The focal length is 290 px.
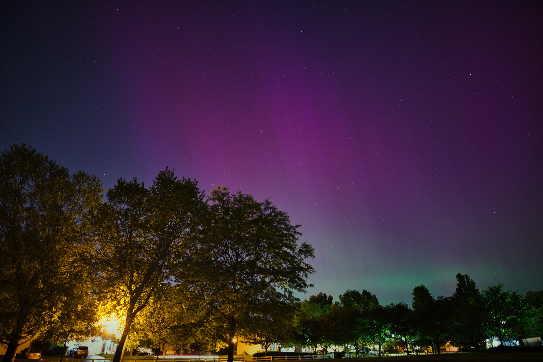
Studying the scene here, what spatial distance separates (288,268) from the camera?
2545 cm

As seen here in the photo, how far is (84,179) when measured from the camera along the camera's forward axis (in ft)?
77.6

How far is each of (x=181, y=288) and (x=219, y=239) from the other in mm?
4651

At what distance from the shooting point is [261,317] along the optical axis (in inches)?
915

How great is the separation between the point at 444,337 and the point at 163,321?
68304 mm

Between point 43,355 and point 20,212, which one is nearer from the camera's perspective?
point 20,212

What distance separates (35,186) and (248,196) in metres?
16.5

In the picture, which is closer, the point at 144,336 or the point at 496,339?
the point at 144,336

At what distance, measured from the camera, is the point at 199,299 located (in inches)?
936

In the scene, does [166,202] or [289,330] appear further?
[289,330]

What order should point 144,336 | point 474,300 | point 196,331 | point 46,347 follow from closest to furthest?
point 196,331 → point 144,336 → point 46,347 → point 474,300

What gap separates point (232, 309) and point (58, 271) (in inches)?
487

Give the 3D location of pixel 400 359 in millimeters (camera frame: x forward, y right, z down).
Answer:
(25578, 11254, 15667)

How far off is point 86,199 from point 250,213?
13.4 meters

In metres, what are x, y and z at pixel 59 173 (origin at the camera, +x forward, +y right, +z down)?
(22.45, -16.31, -0.56)

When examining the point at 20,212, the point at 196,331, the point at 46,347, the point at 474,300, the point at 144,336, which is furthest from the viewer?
the point at 474,300

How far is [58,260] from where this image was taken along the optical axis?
20516 mm

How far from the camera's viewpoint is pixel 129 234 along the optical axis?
2114cm

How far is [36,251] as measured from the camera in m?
18.8

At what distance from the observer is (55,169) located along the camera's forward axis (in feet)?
73.6

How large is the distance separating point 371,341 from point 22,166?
65083mm

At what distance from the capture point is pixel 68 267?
69.0ft

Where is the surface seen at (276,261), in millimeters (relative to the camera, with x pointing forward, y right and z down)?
(25328, 428, 6939)
